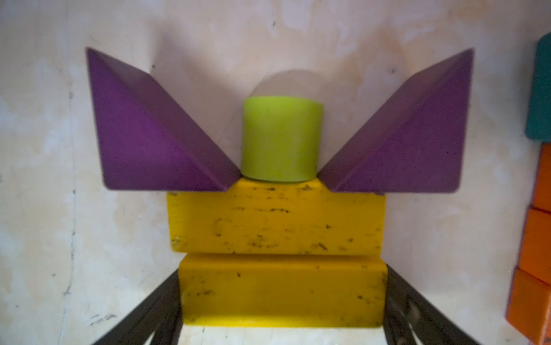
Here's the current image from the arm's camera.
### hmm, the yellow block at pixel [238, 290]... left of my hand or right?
Left

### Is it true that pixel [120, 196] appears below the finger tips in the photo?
No

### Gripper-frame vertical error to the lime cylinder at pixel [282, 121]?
Up: 0.071 m

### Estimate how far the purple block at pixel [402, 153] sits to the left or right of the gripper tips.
Right: 0.040 m

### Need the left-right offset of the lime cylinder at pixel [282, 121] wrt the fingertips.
Right: 0.002 m

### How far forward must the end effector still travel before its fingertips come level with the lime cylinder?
0.009 m

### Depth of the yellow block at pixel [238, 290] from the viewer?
0.081 m

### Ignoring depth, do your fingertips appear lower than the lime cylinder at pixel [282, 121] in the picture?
Yes

